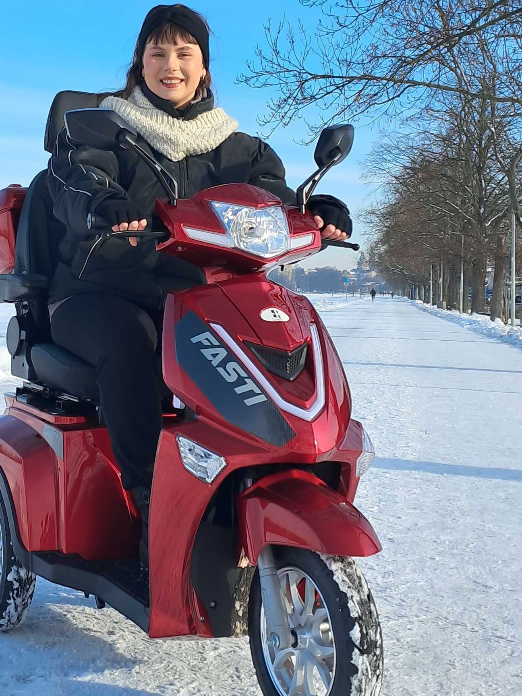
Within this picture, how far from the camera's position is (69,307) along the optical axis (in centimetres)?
355

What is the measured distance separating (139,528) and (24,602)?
20.7 inches

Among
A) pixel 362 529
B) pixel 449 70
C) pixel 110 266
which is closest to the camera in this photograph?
pixel 362 529

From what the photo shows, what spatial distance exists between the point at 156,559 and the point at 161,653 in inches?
25.0

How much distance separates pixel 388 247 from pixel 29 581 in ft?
218

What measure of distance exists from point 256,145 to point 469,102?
21.2m

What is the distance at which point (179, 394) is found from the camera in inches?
120

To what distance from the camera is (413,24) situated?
13.1 metres

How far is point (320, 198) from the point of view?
11.6ft

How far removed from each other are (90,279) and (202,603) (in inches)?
44.7

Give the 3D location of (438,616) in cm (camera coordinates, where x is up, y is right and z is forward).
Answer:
(-95, 63, 410)

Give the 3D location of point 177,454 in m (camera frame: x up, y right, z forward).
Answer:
(-0.29, -0.23, 3.04)

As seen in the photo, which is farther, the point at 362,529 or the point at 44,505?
the point at 44,505

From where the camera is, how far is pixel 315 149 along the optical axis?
10.8 feet

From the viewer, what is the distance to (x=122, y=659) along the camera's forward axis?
353 centimetres

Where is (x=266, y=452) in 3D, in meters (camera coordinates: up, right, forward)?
(-0.26, 0.01, 2.87)

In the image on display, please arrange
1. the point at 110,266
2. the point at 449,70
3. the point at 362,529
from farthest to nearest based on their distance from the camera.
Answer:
the point at 449,70 → the point at 110,266 → the point at 362,529

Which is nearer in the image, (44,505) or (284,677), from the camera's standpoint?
(284,677)

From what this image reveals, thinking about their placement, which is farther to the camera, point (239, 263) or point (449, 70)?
point (449, 70)

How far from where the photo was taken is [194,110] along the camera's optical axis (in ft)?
12.1

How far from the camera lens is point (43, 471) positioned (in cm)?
355

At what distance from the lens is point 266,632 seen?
297 cm

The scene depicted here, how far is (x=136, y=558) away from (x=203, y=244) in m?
1.08
